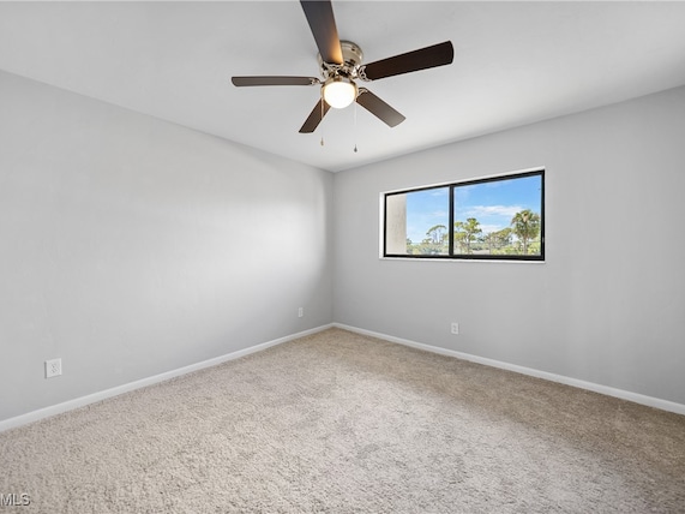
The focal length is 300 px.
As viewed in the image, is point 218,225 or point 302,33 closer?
point 302,33

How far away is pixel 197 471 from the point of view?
155 centimetres

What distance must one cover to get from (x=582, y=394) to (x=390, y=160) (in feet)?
9.73

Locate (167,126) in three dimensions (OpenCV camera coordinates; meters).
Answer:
(-1.58, -1.17, 2.60)

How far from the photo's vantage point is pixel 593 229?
253cm

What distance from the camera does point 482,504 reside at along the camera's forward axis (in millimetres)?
1410

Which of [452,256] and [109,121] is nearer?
[109,121]

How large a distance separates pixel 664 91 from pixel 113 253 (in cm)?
432

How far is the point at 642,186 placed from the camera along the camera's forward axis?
7.69 feet

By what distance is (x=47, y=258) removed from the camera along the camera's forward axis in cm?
198

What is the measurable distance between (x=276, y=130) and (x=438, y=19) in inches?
67.5

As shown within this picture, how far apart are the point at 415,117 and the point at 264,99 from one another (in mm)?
1274

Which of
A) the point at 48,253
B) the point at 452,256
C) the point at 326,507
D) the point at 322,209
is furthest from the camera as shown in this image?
the point at 322,209

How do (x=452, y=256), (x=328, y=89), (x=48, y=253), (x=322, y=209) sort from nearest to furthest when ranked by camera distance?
(x=328, y=89)
(x=48, y=253)
(x=452, y=256)
(x=322, y=209)

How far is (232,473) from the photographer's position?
1.55m

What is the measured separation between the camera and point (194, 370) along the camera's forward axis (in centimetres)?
279

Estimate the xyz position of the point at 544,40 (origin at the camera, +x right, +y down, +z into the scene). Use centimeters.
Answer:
(111, -120, 171)

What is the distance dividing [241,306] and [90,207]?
1608mm

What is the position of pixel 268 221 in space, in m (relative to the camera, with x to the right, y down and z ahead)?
(-0.89, -0.42, 3.49)

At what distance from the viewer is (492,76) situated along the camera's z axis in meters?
2.03

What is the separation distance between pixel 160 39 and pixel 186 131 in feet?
3.97

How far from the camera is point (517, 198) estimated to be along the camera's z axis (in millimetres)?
3061

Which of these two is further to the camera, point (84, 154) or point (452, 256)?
point (452, 256)
